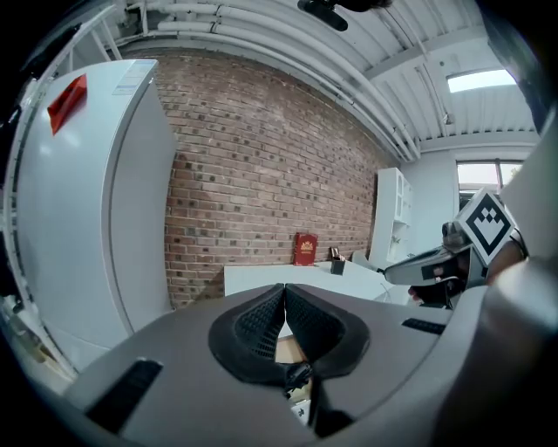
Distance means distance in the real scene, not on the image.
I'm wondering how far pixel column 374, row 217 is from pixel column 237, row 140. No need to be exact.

1867 mm

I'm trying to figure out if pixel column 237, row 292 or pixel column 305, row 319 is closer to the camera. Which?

pixel column 305, row 319

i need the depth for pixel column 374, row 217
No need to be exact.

1599 mm

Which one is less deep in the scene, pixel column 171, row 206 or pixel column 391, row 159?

pixel column 171, row 206

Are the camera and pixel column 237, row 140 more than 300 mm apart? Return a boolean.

true

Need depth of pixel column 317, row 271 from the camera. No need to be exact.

982 mm

